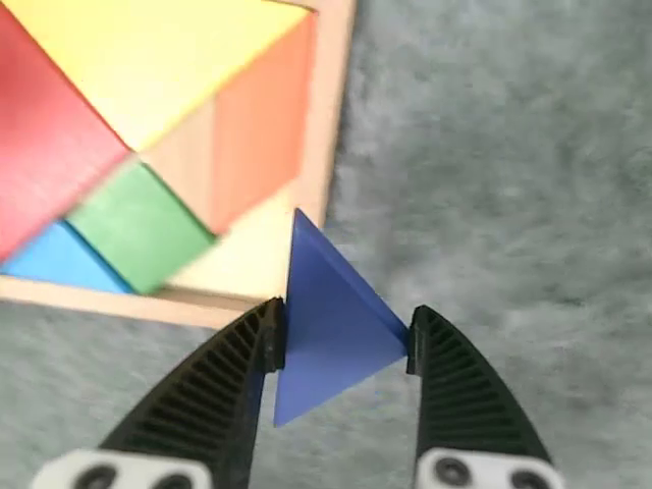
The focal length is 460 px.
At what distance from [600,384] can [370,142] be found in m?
0.14

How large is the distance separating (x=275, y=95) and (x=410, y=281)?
0.09 meters

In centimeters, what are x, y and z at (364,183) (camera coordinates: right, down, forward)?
(1.5, -1.9, 16.2)

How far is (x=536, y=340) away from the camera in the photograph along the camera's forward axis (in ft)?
0.61

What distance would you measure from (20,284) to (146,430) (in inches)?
4.58

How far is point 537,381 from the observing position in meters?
0.19

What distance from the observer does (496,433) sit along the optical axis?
3.23 inches

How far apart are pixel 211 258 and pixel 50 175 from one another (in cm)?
5.8

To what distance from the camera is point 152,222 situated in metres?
0.16

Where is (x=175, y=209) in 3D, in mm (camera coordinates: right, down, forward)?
(-48, -10, 155)

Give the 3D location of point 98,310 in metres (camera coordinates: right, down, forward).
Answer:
(-0.082, 0.026, 0.171)

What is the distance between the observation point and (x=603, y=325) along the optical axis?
18.1 cm

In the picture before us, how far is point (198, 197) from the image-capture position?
0.16 meters

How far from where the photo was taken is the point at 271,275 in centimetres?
17.0

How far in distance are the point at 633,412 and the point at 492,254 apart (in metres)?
0.10

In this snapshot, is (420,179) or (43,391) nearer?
(420,179)

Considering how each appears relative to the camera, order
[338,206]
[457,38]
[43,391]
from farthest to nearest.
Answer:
[43,391] > [338,206] > [457,38]

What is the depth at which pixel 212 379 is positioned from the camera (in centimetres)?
9.6

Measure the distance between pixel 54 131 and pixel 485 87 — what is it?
137 millimetres

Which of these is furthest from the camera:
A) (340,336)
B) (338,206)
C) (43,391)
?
(43,391)

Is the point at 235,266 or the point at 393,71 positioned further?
the point at 235,266

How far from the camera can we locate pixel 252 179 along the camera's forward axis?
152 mm

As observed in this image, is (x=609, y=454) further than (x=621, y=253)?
Yes
